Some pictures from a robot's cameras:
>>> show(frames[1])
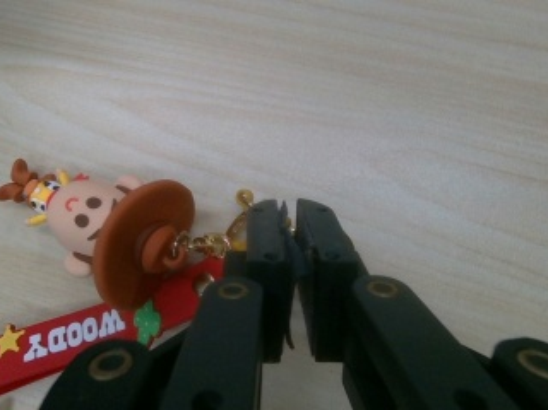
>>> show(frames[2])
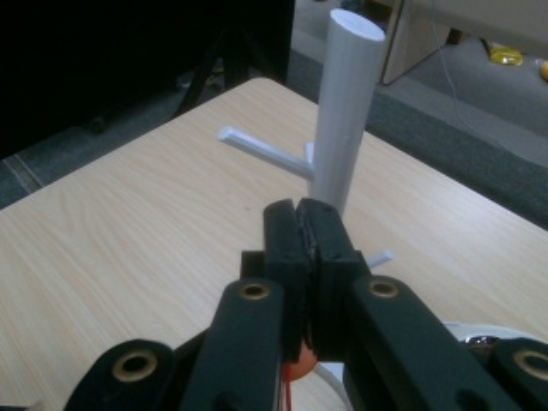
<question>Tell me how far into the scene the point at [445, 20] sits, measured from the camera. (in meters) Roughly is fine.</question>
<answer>Looks like 1.47 meters.</answer>
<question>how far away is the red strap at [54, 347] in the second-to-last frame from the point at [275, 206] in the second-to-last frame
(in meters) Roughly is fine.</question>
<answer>About 0.09 meters.</answer>
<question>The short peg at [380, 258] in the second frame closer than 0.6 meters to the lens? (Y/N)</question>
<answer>Y</answer>
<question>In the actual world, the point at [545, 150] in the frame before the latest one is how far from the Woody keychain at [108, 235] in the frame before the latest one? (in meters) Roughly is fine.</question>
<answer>About 0.13 meters, straight-line.</answer>
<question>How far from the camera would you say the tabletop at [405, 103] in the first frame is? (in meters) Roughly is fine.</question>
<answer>About 0.13 meters from the camera.</answer>
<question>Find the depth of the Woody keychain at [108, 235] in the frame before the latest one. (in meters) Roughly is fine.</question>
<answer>Estimated at 0.09 meters.</answer>
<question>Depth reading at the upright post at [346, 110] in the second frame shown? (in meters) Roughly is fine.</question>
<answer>Roughly 0.14 meters from the viewpoint.</answer>
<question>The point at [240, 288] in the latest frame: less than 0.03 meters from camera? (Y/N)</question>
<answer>N</answer>
